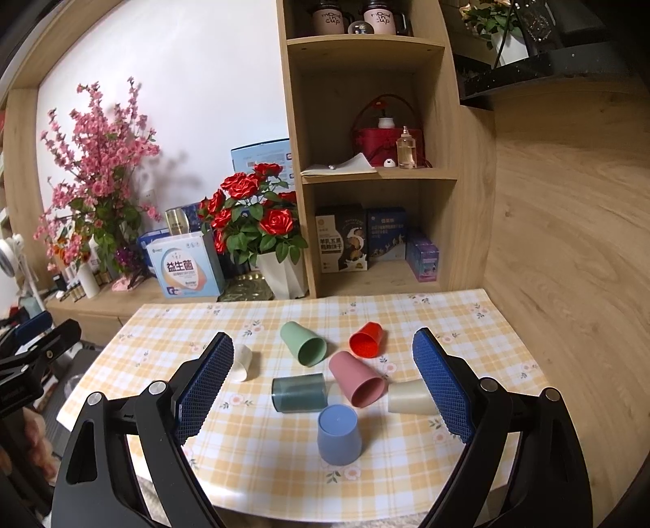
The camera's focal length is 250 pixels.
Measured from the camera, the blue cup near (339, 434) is 268 mm away.
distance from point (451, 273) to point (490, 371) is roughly 336 mm
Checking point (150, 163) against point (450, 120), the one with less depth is point (450, 120).
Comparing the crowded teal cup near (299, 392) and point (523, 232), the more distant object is point (523, 232).
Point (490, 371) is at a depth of 414 mm.
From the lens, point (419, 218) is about 935 mm away.
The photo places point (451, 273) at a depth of 679 mm.
